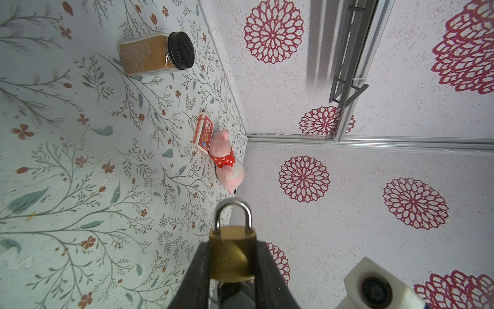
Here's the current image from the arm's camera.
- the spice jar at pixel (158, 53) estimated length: 107 millimetres.
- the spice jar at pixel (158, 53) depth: 232 millimetres.
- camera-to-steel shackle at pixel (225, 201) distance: 94 millimetres.
